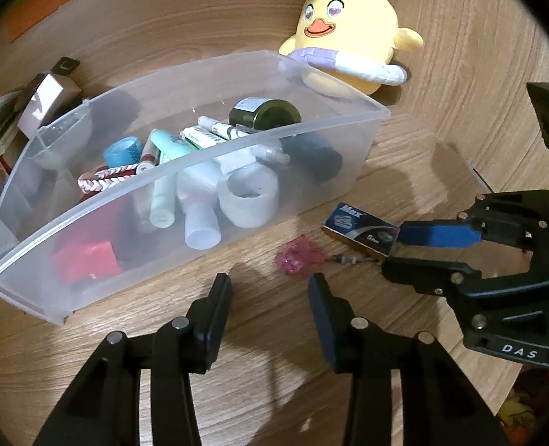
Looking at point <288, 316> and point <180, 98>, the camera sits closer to point <288, 316>.
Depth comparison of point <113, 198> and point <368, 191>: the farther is point <368, 191>.
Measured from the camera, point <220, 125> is 16.5 cm away.
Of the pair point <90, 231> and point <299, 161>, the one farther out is point <299, 161>.
